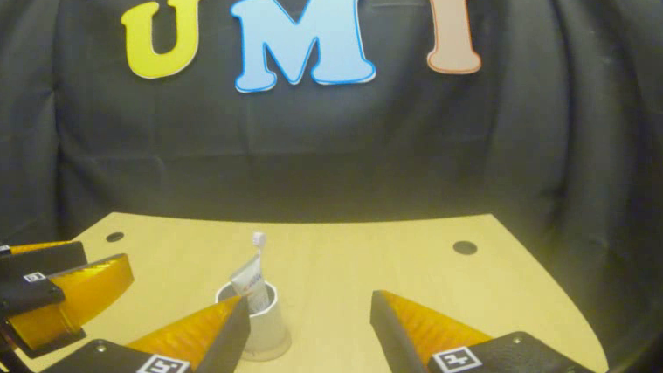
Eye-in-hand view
Say how far the point at column 414, row 177 is from the point at column 393, row 220.
Options: 1.8 inches | 5.3 inches | 3.1 inches
5.3 inches
Say how far the point at column 469, row 79 is from the point at column 439, row 198.
Options: 13.3 inches | 7.0 inches | 25.2 inches
13.3 inches
Say how far the point at column 445, row 252 is from the point at column 381, row 44.
Options: 61.6 inches | 35.2 inches | 107.8 inches | 20.1 inches
20.1 inches
the depth at the point at column 439, row 198?
Options: 57.7 inches | 27.0 inches | 123.2 inches | 263.0 inches
27.0 inches
